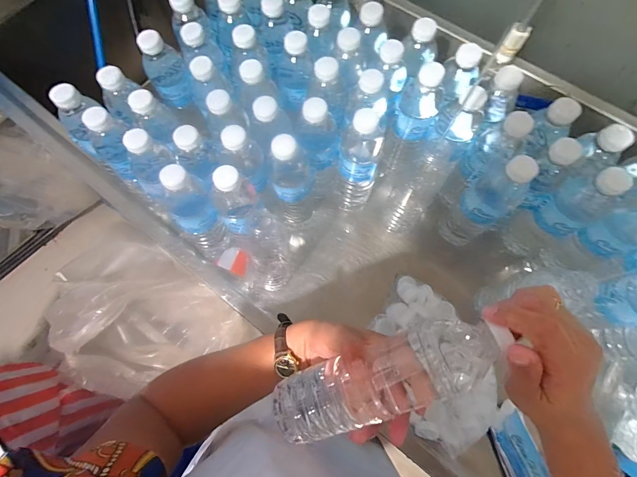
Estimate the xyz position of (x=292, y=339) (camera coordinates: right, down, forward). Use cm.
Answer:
(-2.8, 10.7, 33.9)

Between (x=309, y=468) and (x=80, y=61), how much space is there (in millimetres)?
1277

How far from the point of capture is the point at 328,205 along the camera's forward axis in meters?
0.60

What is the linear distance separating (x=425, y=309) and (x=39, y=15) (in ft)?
3.94

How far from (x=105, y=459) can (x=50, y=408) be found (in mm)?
875

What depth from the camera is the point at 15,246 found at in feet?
4.87

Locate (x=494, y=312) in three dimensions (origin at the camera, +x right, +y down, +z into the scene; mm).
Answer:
(128, 54, 239)

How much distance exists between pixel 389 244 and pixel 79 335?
761 millimetres

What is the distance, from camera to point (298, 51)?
462 millimetres

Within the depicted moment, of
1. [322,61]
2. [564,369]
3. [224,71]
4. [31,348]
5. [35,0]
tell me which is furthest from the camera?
[31,348]

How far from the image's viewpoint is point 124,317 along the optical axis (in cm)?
102.9

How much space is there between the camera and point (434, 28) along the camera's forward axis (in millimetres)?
458

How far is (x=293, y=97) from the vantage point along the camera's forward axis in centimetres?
51.7

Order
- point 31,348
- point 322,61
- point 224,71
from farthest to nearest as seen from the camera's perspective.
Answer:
point 31,348
point 224,71
point 322,61

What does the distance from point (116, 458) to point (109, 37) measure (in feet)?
3.59

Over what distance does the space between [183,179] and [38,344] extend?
1.45 m

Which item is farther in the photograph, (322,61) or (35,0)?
(35,0)

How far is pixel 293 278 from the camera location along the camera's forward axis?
0.54 meters

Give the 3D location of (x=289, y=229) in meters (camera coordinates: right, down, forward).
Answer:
(-0.053, -0.016, 0.579)

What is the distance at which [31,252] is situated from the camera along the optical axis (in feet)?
4.83

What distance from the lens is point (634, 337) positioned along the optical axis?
48.8 cm

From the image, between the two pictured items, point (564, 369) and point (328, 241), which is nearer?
point (564, 369)
